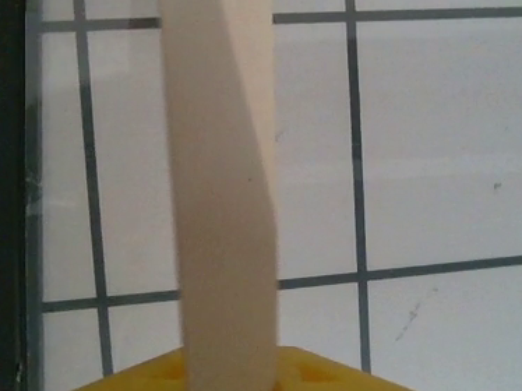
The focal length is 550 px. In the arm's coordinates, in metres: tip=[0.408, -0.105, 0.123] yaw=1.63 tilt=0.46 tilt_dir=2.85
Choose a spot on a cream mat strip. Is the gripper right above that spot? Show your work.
Cream mat strip: at (224, 112)
Where the gripper would land: (242, 371)
Error right in the image ≈ -0.008 m
Error up in the image ≈ 0.042 m
Image right, in the arm's axes = (cos(yaw), sin(yaw)) = (cos(1.63), sin(1.63)) = (-0.059, 0.998)
Image up, in the arm's axes = (-sin(yaw), cos(yaw)) = (-0.998, -0.059)
Move = error right · image right + error up · image up = -0.008 · (-0.059, 0.998) + 0.042 · (-0.998, -0.059) = (-0.041, -0.010) m
Target = tip + move = (0.408, -0.105) + (-0.041, -0.010) = (0.367, -0.115) m
Length of the move = √((-0.041)² + (-0.010)²) = 0.042 m
Lined up (within 0.02 m)? 0.042 ≥ 0.02, so no
